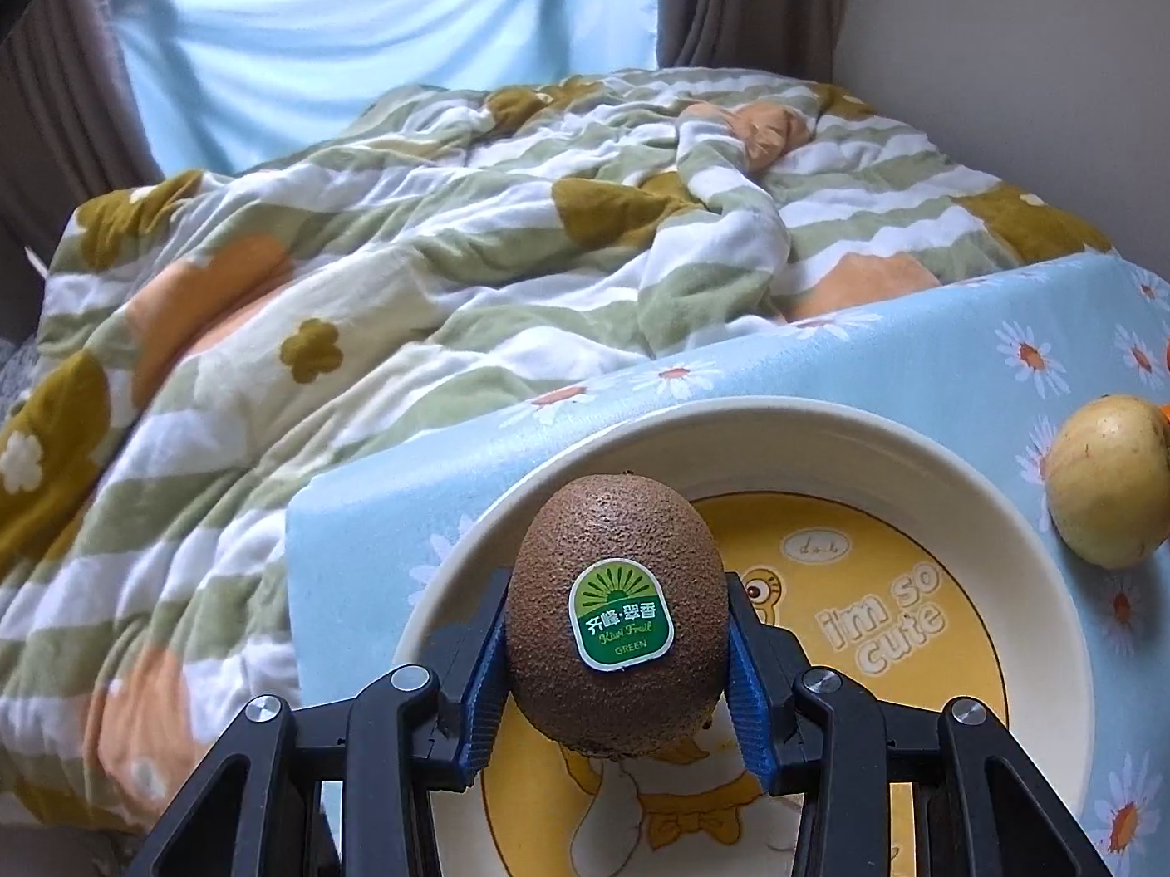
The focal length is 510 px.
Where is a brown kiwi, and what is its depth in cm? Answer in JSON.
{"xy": [618, 622], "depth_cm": 8.7}
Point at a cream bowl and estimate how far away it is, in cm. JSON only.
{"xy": [1029, 576], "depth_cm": 11.6}
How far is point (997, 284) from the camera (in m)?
0.245
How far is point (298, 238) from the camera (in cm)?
52.0
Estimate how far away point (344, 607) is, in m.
0.151
